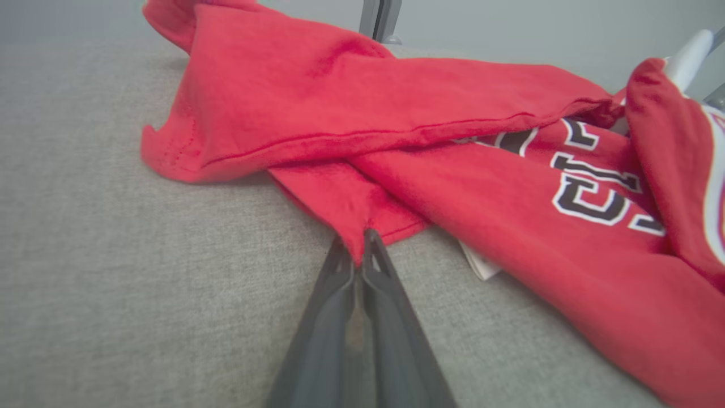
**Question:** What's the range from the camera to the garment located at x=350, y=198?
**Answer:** around 0.107 metres

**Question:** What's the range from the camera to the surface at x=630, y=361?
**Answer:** around 0.092 metres

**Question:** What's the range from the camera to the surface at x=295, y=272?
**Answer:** around 0.093 metres

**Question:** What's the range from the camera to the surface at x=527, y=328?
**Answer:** around 0.100 metres

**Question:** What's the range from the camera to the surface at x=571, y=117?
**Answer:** around 0.151 metres

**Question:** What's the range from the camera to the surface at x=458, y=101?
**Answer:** around 0.130 metres

